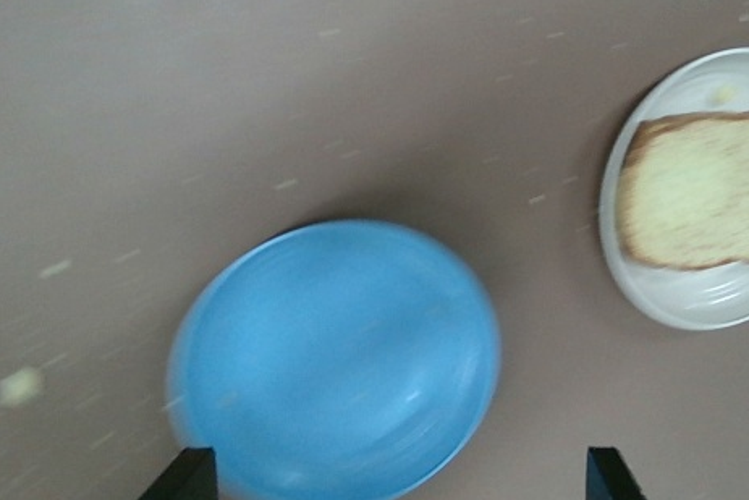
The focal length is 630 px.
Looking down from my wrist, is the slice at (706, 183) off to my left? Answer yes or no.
no
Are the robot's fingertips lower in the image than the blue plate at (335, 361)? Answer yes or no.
yes
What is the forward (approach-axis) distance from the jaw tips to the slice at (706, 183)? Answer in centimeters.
around 27.4 centimeters
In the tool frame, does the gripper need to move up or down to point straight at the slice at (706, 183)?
up
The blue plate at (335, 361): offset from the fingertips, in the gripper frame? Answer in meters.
left 0.061 meters, down 0.050 meters, forward 0.244 meters
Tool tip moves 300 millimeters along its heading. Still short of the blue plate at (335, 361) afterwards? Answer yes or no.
no
